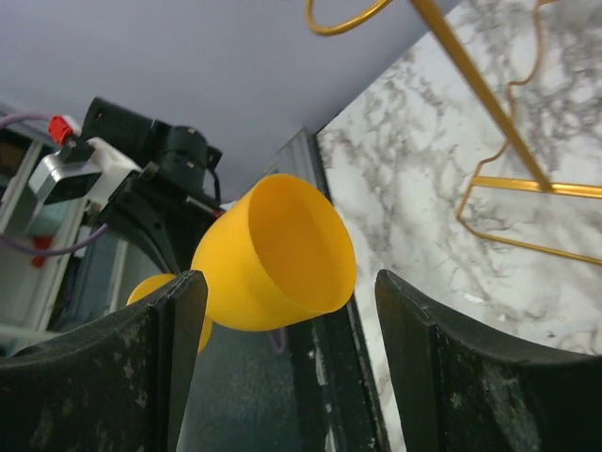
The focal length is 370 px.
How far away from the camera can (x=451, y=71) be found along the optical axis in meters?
0.559

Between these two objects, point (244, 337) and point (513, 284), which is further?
point (244, 337)

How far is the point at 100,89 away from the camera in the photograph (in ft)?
2.222

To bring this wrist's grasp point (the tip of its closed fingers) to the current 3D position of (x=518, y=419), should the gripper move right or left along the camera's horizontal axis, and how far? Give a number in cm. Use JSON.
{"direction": "right", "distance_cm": 3.7}

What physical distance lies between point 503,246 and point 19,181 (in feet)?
8.180

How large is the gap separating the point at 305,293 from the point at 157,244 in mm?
171

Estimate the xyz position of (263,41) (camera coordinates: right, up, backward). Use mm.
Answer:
(-71, 332, -653)

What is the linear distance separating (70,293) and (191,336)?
2236 mm

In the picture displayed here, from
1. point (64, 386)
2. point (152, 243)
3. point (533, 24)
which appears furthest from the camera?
point (533, 24)

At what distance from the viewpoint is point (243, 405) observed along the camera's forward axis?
0.646 m

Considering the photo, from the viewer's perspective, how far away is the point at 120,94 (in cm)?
69.2

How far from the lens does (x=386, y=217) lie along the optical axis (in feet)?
1.817

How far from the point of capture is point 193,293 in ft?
0.419

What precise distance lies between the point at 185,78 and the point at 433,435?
73.1 cm

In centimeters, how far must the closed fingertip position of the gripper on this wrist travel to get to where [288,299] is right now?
2.9

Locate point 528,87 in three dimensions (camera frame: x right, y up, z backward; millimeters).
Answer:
(280, 177, -455)

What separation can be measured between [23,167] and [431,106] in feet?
7.828

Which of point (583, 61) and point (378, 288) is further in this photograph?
point (583, 61)

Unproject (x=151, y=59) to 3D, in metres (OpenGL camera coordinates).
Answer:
(-0.270, 0.300, -0.649)

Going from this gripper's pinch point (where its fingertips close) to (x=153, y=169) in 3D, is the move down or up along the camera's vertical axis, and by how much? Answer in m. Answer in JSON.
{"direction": "up", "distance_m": 0.070}

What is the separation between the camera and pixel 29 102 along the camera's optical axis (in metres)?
0.674

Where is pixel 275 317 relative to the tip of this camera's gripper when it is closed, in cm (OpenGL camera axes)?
(-0.9, -2.7, -4.2)

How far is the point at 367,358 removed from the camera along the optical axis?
1.616 ft

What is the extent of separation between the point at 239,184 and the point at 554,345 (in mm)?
734

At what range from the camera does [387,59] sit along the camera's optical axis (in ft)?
2.322

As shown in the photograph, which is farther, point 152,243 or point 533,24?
point 533,24

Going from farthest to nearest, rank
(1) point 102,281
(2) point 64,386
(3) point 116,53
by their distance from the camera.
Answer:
(1) point 102,281 > (3) point 116,53 > (2) point 64,386
